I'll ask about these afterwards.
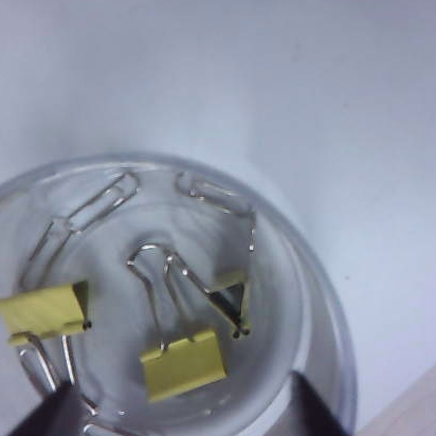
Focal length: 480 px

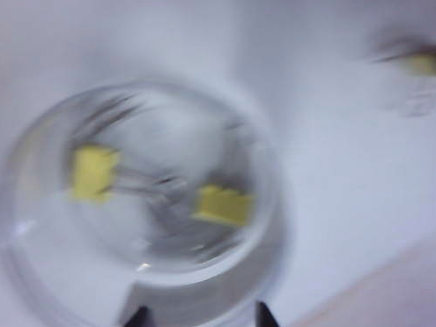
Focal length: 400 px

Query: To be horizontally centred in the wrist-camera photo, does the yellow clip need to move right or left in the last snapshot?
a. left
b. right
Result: b
